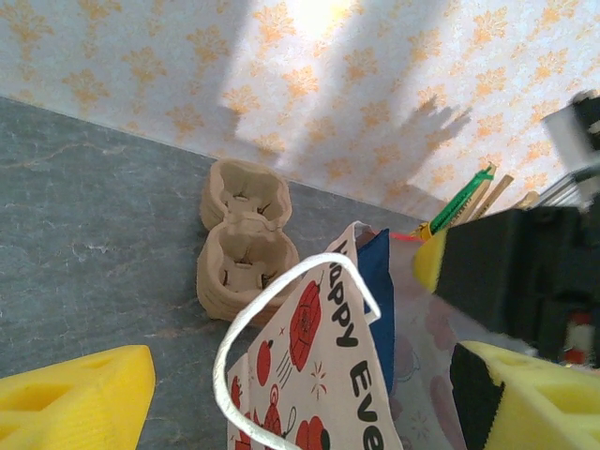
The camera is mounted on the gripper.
the brown moulded-pulp two-cup carrier at (x=247, y=252) along-axis offset from the jaw tips	30.9 centimetres
the brown moulded-pulp two-cup carrier at (x=247, y=252) left-right relation to gripper	left
